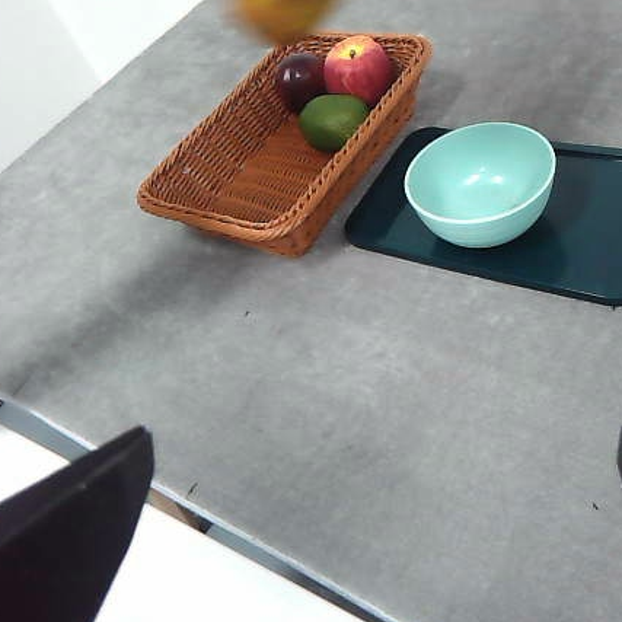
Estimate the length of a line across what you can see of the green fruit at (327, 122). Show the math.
Actual span ≈ 6.1 cm
Edges: (308, 141), (353, 97)
Span in pixels = √((353 − 308)² + (141 − 97)²) = 63 px
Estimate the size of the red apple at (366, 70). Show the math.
Actual span ≈ 7.0 cm
Edges: (326, 57), (392, 79)
Span in pixels = √((392 − 326)² + (79 − 57)²) = 70 px
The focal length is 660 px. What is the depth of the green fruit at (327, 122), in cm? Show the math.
Depth = focal length × actual span / span in pixels = 660 × 6.1 / 63 = 63.9 cm
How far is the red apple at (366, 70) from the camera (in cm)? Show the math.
Depth = focal length × actual span / span in pixels = 660 × 7.0 / 70 = 66.0 cm
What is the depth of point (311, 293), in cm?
56.7
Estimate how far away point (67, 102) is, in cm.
160.0
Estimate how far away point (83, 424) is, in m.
0.535
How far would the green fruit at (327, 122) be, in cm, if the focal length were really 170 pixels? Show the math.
Depth = focal length × actual span / span in pixels = 170 × 6.1 / 63 = 16.5 cm
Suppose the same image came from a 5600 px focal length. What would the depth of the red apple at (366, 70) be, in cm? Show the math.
Depth = focal length × actual span / span in pixels = 5600 × 7.0 / 70 = 560.0 cm
